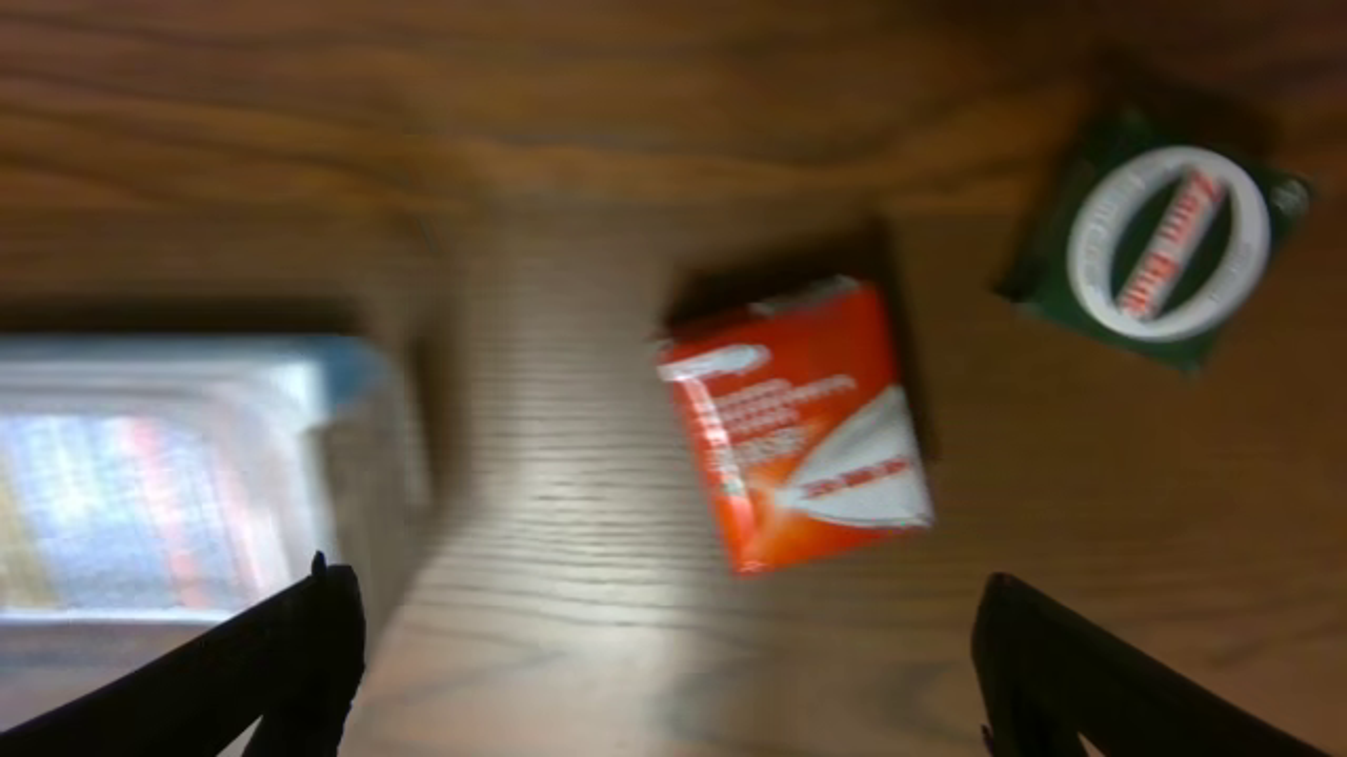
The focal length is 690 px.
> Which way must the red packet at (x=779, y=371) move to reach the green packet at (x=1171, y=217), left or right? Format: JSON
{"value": "right"}
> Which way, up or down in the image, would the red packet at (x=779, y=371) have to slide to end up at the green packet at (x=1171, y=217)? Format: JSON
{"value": "up"}
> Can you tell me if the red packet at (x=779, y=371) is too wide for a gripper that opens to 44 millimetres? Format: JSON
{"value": true}
